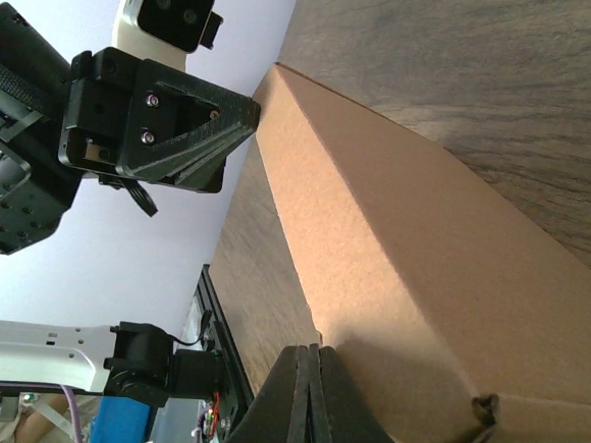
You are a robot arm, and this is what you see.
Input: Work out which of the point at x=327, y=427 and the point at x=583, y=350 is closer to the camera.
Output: The point at x=327, y=427 is in front.
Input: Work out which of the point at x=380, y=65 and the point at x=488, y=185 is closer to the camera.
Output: The point at x=488, y=185 is in front.
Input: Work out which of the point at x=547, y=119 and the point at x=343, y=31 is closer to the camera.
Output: The point at x=547, y=119 is in front.
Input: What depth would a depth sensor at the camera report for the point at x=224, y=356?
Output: It's roughly 536 mm from the lens.
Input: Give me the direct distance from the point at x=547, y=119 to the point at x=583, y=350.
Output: 148 mm
